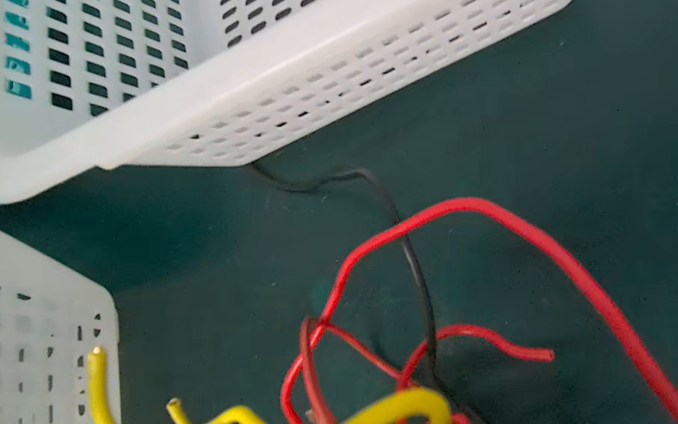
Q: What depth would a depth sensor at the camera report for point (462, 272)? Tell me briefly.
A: Looks like 211 millimetres.
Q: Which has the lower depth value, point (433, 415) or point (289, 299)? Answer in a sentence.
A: That would be point (433, 415).
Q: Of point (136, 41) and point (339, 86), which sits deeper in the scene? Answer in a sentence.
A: Point (136, 41) is the farther one.
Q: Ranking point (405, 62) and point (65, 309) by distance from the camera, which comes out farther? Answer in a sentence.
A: Point (65, 309) is deeper.
